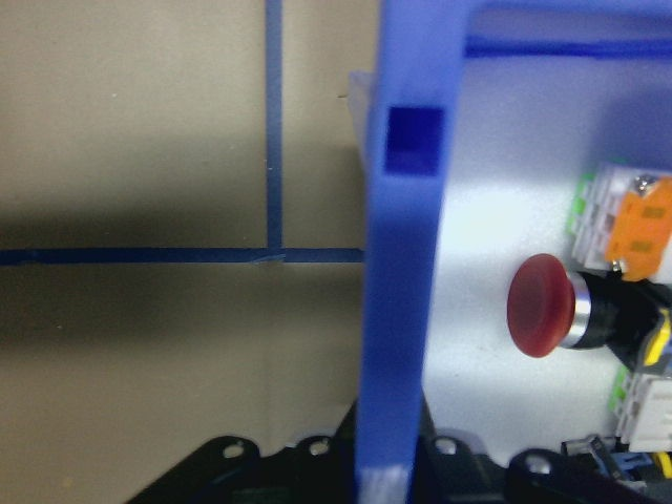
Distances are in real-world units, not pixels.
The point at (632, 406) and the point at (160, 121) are 29.0 cm apart.
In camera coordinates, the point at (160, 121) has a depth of 29.5 cm.
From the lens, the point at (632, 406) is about 20.9 cm away.
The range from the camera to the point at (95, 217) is 30.2 cm.
